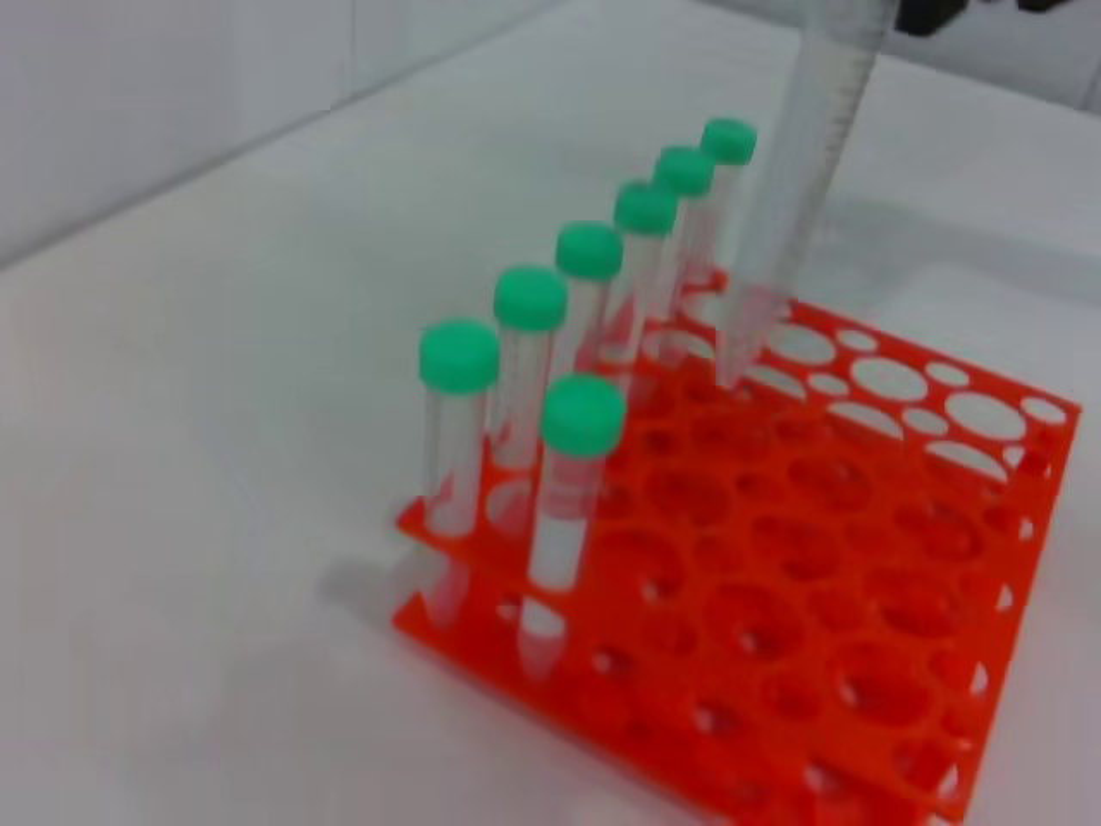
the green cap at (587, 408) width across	1.9 centimetres
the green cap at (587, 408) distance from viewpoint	25.2 centimetres
